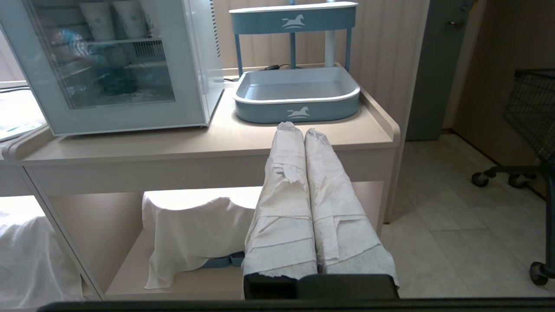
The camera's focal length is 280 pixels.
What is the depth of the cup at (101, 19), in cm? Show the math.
Actual size ≈ 5.1 cm
Edges: (87, 23), (111, 18)
Apparent size = √((111 − 87)² + (23 − 18)²) = 25 px
Depth = focal length × actual size / apparent size = 280 × 5.1 / 25 = 57.1 cm
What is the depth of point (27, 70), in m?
0.610
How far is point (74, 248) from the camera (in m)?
0.775
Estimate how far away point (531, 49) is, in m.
1.729
